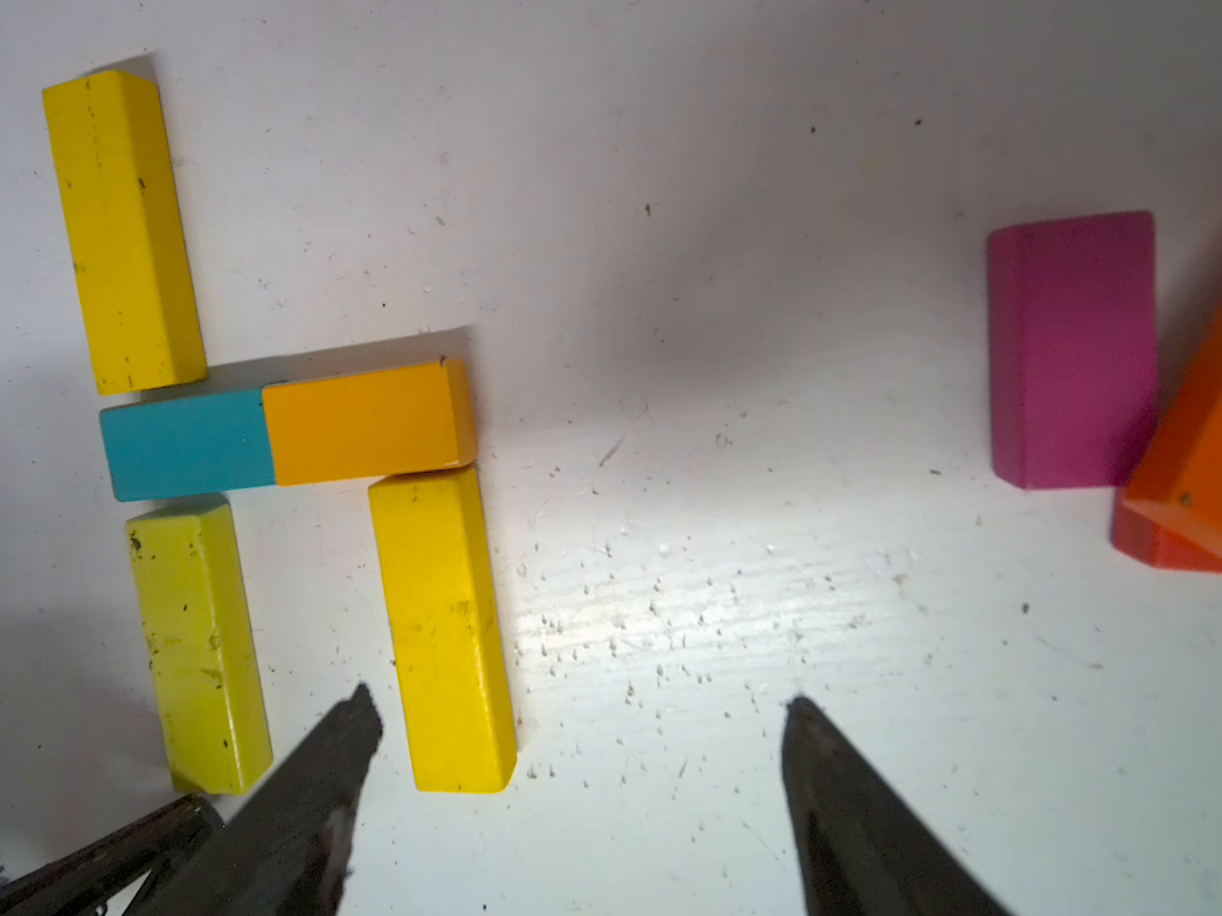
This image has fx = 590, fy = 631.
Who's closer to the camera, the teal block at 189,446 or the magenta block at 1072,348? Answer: The magenta block is in front.
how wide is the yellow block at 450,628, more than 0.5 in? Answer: Yes
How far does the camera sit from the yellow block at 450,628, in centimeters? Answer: Maybe 17.1 cm.
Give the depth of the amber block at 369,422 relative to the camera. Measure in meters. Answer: Depth: 0.169 m.
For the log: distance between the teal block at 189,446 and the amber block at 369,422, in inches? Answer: Close to 2.4 in.
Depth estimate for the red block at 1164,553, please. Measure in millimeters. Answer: 138 mm, roughly.
